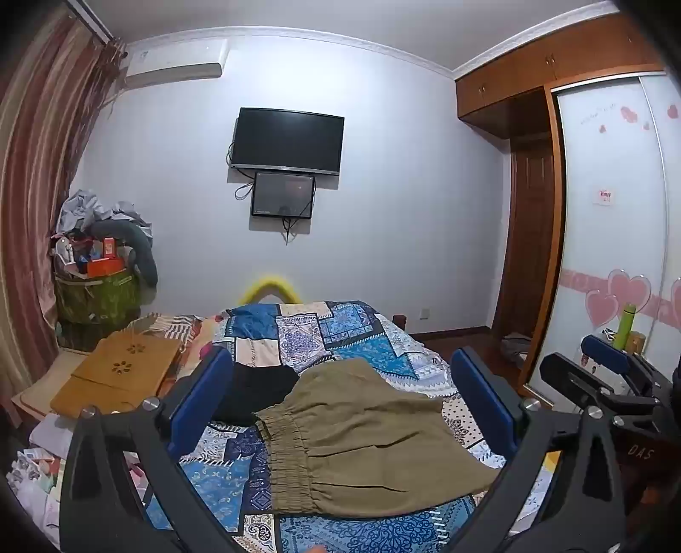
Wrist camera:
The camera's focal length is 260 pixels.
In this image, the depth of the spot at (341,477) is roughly 27.1 cm.
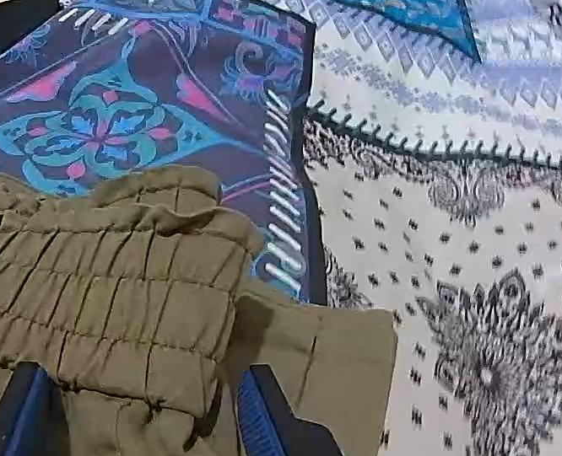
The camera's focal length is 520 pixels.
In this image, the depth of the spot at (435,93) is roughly 34.8 cm.
